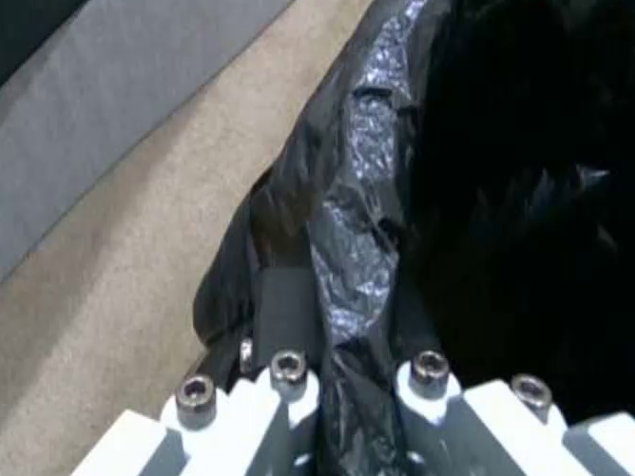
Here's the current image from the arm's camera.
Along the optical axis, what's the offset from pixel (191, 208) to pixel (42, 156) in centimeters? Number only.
-9.0
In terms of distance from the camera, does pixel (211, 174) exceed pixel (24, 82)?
yep
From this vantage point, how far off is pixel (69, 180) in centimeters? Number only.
55.8
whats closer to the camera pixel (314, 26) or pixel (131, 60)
pixel (131, 60)
